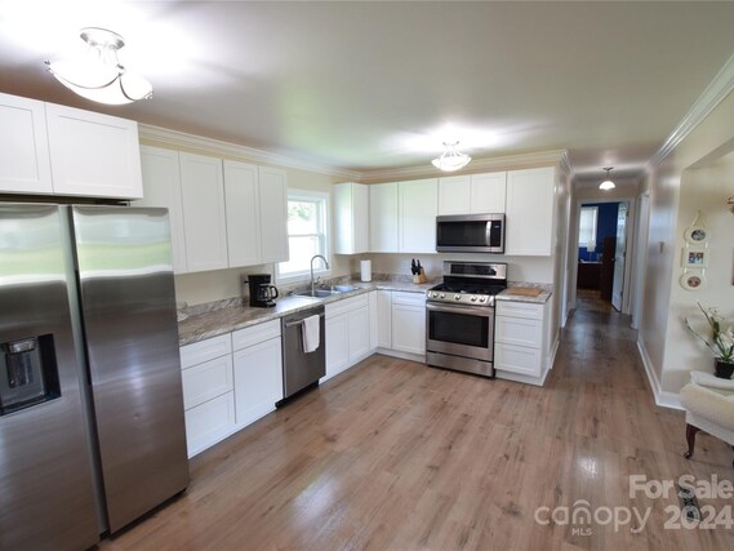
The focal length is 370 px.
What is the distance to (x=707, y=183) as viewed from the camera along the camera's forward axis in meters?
3.10

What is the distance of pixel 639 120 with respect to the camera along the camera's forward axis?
2969 mm

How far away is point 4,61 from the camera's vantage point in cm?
165

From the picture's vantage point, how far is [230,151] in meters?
3.44

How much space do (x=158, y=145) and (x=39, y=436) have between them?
2.20 metres

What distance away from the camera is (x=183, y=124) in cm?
275

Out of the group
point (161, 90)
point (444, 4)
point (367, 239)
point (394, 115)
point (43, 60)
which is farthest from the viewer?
point (367, 239)

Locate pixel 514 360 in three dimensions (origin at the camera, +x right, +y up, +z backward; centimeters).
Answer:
(153, -89, -392)

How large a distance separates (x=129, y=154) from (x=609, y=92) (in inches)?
115

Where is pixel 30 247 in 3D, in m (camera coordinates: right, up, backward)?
(-1.49, 0.12, -1.55)

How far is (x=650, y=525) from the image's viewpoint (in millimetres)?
2087

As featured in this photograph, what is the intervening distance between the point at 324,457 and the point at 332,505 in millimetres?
471

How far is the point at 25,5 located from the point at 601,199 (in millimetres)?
7712

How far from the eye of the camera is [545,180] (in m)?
3.92

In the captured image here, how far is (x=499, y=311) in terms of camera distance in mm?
3935

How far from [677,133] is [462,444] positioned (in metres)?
3.20

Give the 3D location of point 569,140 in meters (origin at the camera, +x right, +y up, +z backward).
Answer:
(1.88, 1.26, -3.53)

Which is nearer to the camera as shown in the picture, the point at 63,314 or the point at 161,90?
the point at 63,314

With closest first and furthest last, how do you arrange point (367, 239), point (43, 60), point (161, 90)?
point (43, 60) → point (161, 90) → point (367, 239)

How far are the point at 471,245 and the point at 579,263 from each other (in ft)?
21.9

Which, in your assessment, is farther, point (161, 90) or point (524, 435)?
point (524, 435)

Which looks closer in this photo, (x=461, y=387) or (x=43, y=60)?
(x=43, y=60)

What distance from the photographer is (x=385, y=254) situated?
531 centimetres
